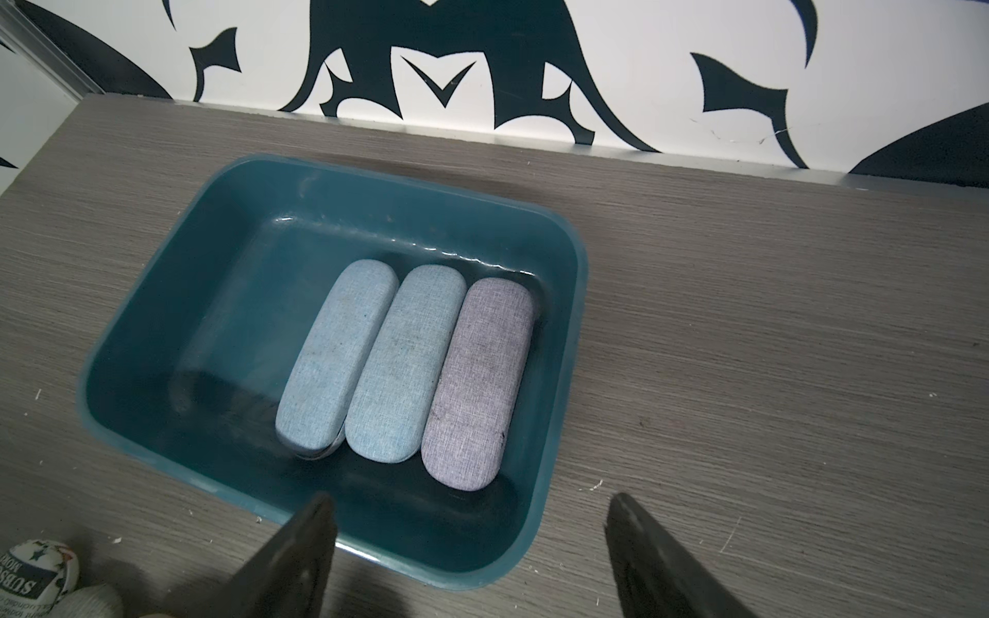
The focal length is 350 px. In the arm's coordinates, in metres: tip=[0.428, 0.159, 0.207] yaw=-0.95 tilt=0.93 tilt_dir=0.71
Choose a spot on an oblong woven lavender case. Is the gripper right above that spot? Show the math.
Oblong woven lavender case: at (469, 421)
Where the gripper would land: (507, 501)
Error right in the picture ≈ -0.024 m
Error up in the picture ≈ 0.048 m
Picture right, in the arm's axes = (cos(yaw), sin(yaw)) = (cos(-0.95), sin(-0.95)) = (0.582, -0.813)
Picture up, in the arm's axes = (-sin(yaw), cos(yaw)) = (0.813, 0.582)
Move = error right × picture right + error up × picture up = -0.024 × (0.582, -0.813) + 0.048 × (0.813, 0.582) = (0.025, 0.047) m
Goal = tip + move = (0.428, 0.159) + (0.025, 0.047) = (0.453, 0.206) m
Length of the move = √(0.025² + 0.047²) = 0.053 m
Lined up (within 0.02 m)? 0.053 ≥ 0.02, so no
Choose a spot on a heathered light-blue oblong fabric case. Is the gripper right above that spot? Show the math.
Heathered light-blue oblong fabric case: at (321, 384)
Where the gripper would land: (507, 501)
Error right in the picture ≈ -0.139 m
Error up in the picture ≈ 0.075 m
Picture right, in the arm's axes = (cos(yaw), sin(yaw)) = (cos(-0.95), sin(-0.95)) = (0.582, -0.813)
Picture up, in the arm's axes = (-sin(yaw), cos(yaw)) = (0.813, 0.582)
Move = error right × picture right + error up × picture up = -0.139 × (0.582, -0.813) + 0.075 × (0.813, 0.582) = (-0.020, 0.157) m
Goal = tip + move = (0.428, 0.159) + (-0.020, 0.157) = (0.408, 0.316) m
Length of the move = √((-0.020)² + 0.157²) = 0.158 m
Lined up (within 0.02 m)? 0.158 ≥ 0.02, so no
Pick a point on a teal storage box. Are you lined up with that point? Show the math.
Teal storage box: at (187, 370)
Where the gripper would land: (507, 501)
Error right in the picture ≈ -0.283 m
Error up in the picture ≈ 0.097 m
Picture right, in the arm's axes = (cos(yaw), sin(yaw)) = (cos(-0.95), sin(-0.95)) = (0.582, -0.813)
Picture up, in the arm's axes = (-sin(yaw), cos(yaw)) = (0.813, 0.582)
Move = error right × picture right + error up × picture up = -0.283 × (0.582, -0.813) + 0.097 × (0.813, 0.582) = (-0.086, 0.287) m
Goal = tip + move = (0.428, 0.159) + (-0.086, 0.287) = (0.342, 0.446) m
Length of the move = √((-0.086)² + 0.287²) = 0.300 m
Lined up (within 0.02 m)? 0.300 ≥ 0.02, so no
